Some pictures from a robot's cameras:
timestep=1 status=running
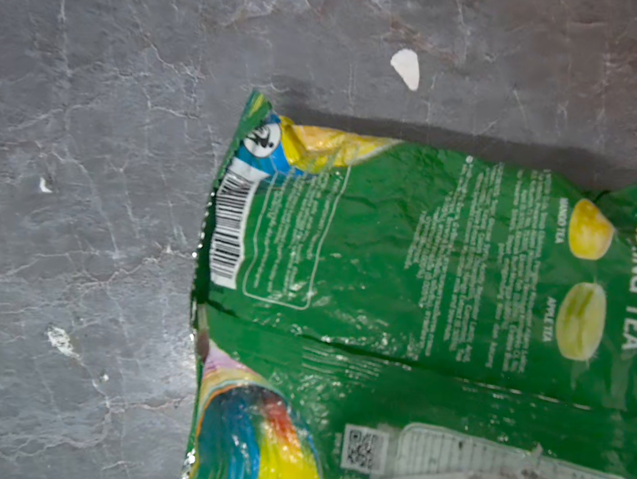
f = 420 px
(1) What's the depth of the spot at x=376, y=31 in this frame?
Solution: approx. 5.6 inches
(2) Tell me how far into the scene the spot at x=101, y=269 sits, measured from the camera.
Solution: approx. 7.1 inches
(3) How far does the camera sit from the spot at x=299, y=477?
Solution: approx. 3.9 inches
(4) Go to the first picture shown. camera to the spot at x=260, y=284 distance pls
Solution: approx. 4.4 inches
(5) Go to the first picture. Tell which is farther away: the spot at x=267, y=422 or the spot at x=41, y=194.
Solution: the spot at x=41, y=194
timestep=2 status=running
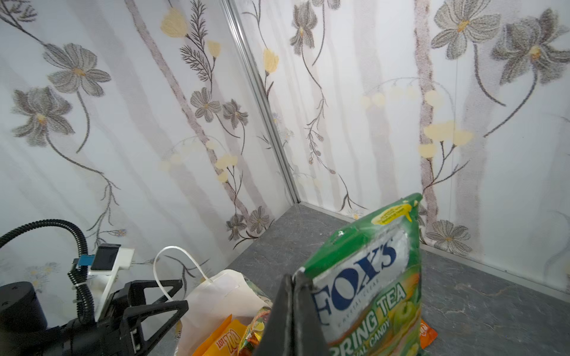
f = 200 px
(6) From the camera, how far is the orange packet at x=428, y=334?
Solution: approx. 16.2 inches
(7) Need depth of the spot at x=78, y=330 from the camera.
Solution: approx. 10.6 inches
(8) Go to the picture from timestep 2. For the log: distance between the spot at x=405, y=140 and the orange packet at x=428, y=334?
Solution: approx. 15.8 inches
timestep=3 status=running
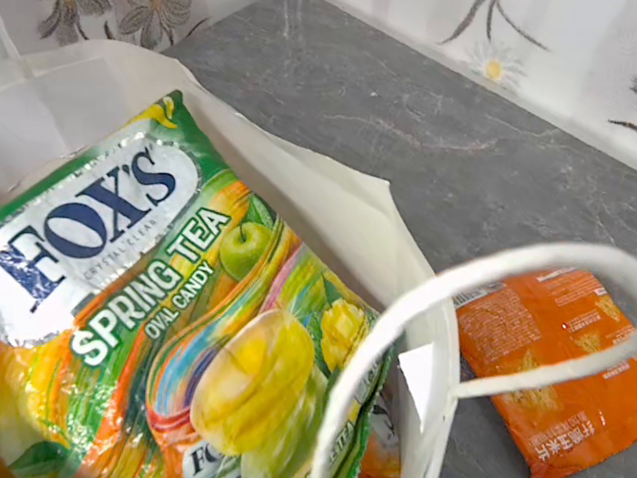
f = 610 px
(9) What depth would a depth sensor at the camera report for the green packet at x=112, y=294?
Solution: approx. 7.7 inches
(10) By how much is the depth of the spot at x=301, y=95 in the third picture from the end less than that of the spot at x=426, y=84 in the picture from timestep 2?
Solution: 11.0 inches
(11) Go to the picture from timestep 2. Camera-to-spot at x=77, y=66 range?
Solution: approx. 18.6 inches
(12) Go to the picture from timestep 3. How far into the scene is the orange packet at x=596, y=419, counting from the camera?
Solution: approx. 16.9 inches
